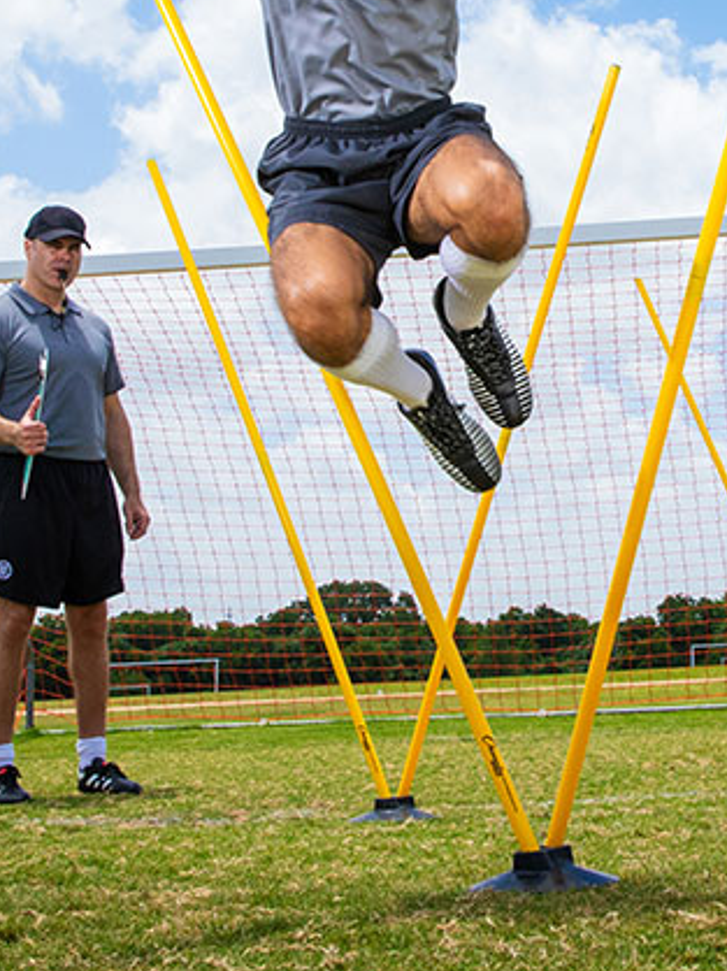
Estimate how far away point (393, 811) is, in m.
3.445
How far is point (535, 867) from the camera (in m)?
2.385
